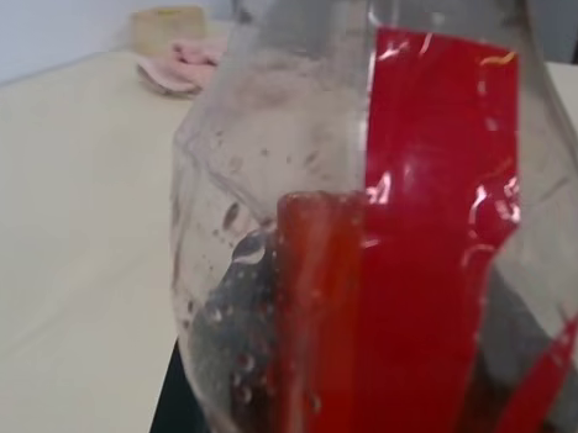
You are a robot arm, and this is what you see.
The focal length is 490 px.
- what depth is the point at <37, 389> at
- around 8.7 in
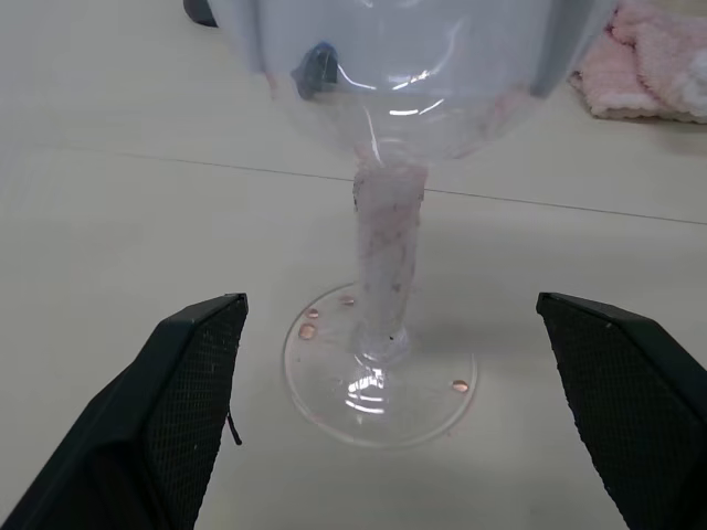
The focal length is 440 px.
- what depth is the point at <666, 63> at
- around 11.5 in
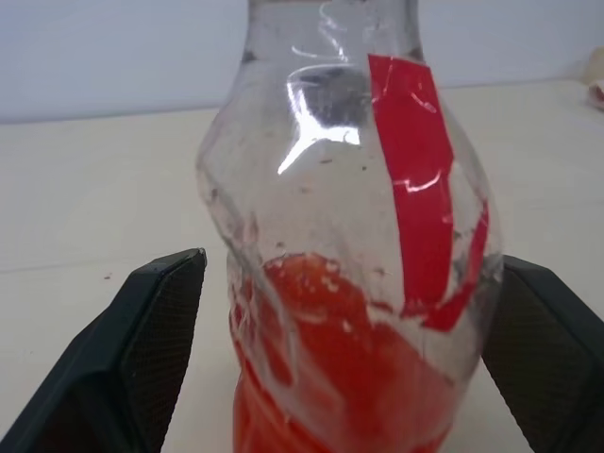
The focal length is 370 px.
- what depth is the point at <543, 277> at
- around 3.0 in
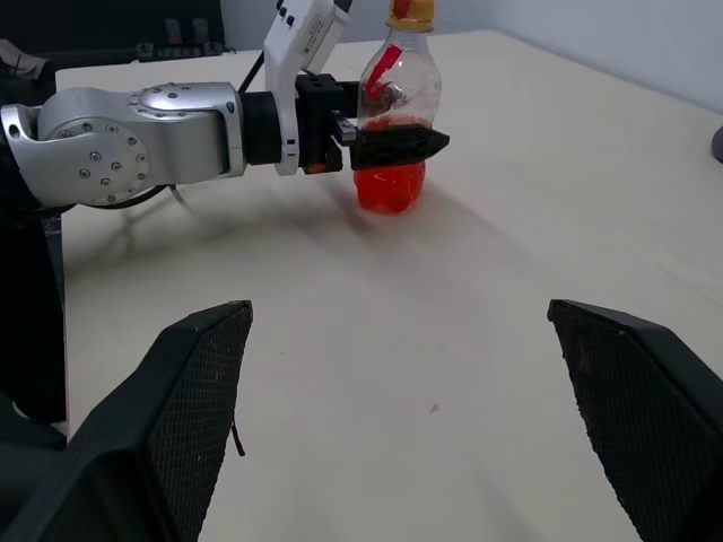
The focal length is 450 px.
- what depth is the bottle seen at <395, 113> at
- around 12.0 in
